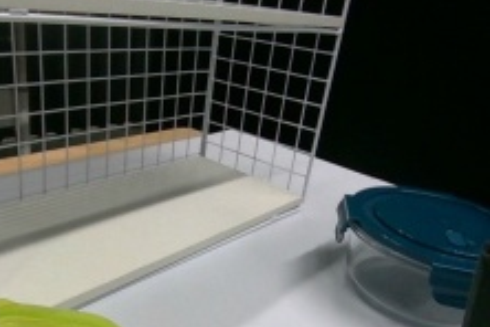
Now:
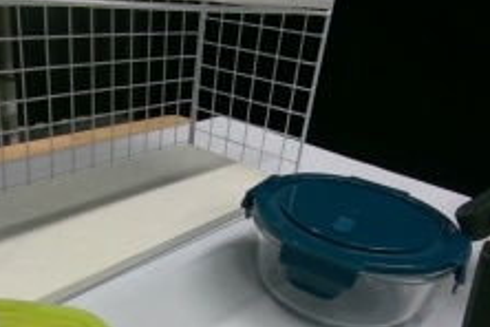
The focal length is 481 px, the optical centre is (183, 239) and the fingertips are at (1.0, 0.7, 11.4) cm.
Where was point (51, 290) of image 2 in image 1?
[68, 296]
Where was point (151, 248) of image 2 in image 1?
[166, 257]
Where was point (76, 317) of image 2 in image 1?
[92, 322]
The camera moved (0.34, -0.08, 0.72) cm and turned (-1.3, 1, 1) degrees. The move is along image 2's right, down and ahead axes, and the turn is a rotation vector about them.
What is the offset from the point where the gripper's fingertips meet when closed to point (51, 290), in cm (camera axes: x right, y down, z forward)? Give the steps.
In image 1: (68, 296)
Lens distortion: small
Without the rotation = (68, 296) rotated by (1.3, -1, -1) degrees = (60, 287)
Disparity in x = 60 − 51 = 9 px, too small to triangulate
Depth by eye ≈ 32.1 cm
Right of the camera = (x − centre x) × depth / focal length = (51 − 183) × 32.1 / 481 = -8.8 cm
Down from the camera = (y − centre y) × depth / focal length = (290 − 239) × 32.1 / 481 = 3.4 cm
Offset = (right, down, depth) − fingertips = (-8.8, 3.4, 32.1) − (1.0, 0.7, 11.4) = (-9.8, 2.7, 20.7) cm
If I closed now, would that point be between the fingertips? no
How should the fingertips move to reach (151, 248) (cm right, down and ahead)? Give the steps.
In image 1: (166, 257)
Lens distortion: small
Without the rotation = (166, 257) rotated by (1.3, -1, -1) degrees = (158, 246)
Disparity in x = 158 − 151 = 7 px, too small to triangulate
Depth by eye ≈ 38.1 cm
Right of the camera = (x − centre x) × depth / focal length = (151 − 183) × 38.1 / 481 = -2.5 cm
Down from the camera = (y − centre y) × depth / focal length = (248 − 239) × 38.1 / 481 = 0.7 cm
Offset = (right, down, depth) − fingertips = (-2.5, 0.7, 38.1) − (1.0, 0.7, 11.4) = (-3.5, 0.0, 26.7) cm
If I closed now, would that point be between the fingertips? no
